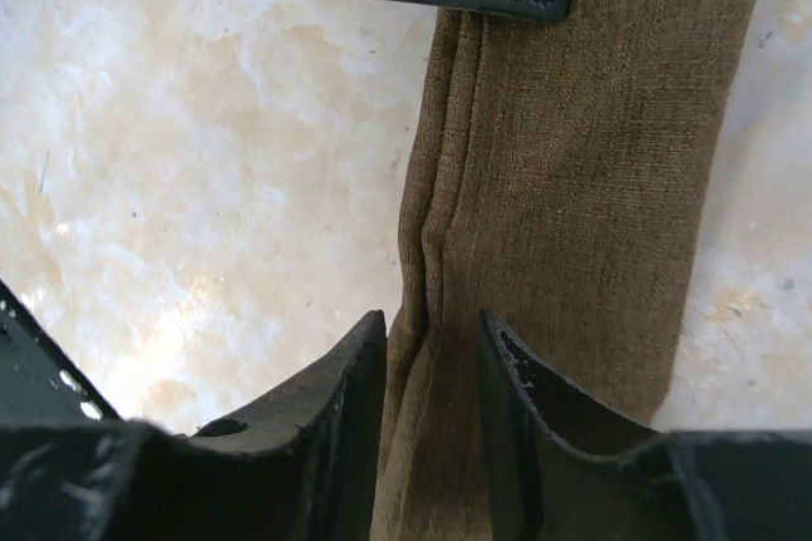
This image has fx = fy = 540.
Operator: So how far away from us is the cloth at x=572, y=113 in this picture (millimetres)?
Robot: 149 mm
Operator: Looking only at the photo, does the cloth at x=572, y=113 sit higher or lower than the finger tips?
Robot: higher
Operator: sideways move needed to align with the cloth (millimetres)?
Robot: 39 mm right
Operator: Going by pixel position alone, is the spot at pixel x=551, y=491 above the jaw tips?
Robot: no
